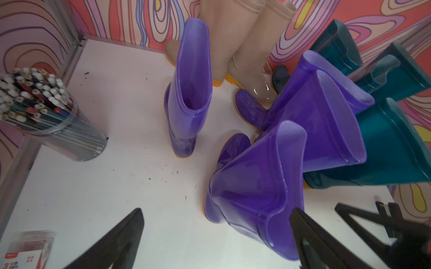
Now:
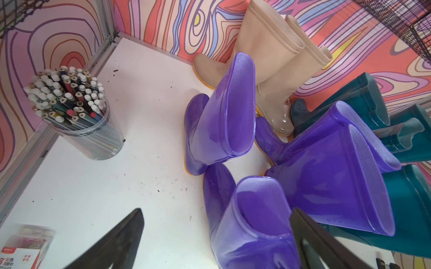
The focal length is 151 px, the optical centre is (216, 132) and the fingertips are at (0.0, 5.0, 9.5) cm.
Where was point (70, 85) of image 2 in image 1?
[25, 84]
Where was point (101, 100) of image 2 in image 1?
[64, 96]
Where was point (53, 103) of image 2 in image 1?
[10, 104]
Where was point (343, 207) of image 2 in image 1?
[317, 148]
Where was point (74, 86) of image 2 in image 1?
[30, 84]
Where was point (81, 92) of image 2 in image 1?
[38, 90]
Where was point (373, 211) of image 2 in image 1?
[344, 144]
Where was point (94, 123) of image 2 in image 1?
[62, 119]
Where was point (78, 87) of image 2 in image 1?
[35, 85]
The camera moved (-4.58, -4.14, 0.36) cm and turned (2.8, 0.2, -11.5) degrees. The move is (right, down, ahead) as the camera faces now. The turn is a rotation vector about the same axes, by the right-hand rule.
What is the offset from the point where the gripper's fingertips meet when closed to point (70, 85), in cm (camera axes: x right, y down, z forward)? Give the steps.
In image 1: (25, 84)
Lens distortion: small
With the camera's turn undone = (25, 84) rotated by (-2.8, -0.2, 11.5) degrees = (40, 55)
Disparity in x = 40 - 70 = -30 px
Pixels from centre = 40 - 216 = -176 px
Depth = (focal length * move right - pixels from centre * move ahead) / disparity = (151 * (-4.58) - (-176) * 0.36) / (-30) = (-691.58 - (-63.36)) / (-30) = -628.22 / (-30) = 20.9 cm
Right of the camera: about -20.3 cm
Down from the camera: about -6.1 cm
From the fingertips = (right, down, depth) - fingertips = (-20.3, -6.1, 20.9) - (0.0, 5.0, 9.5) = (-20.3, -11.1, 11.4) cm
Between the fingers? no
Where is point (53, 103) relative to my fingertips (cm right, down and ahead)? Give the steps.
In image 1: (10, 104)
Lens distortion: small
With the camera's turn undone = (10, 104) rotated by (-2.8, -0.2, 11.5) degrees = (20, 71)
Disparity in x = 20 - 53 = -33 px
Pixels from centre = 20 - 216 = -196 px
Depth = (focal length * move right - pixels from centre * move ahead) / disparity = (151 * (-4.58) - (-196) * 0.36) / (-33) = (-691.58 - (-70.56)) / (-33) = -621.02 / (-33) = 18.8 cm
Right of the camera: about -20.4 cm
Down from the camera: about -3.4 cm
From the fingertips = (right, down, depth) - fingertips = (-20.4, -3.4, 18.8) - (0.0, 5.0, 9.5) = (-20.4, -8.4, 9.3) cm
Between the fingers? no
